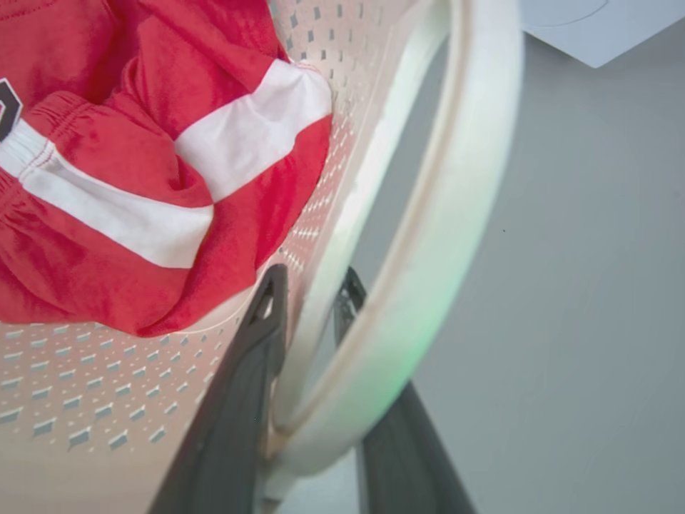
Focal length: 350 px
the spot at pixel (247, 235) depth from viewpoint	20.1 centimeters
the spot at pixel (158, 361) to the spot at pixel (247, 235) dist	8.4 centimeters
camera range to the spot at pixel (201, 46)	18.4 centimeters
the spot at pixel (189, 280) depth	19.7 centimeters
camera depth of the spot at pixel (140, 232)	16.3 centimeters
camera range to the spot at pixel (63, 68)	15.8 centimeters
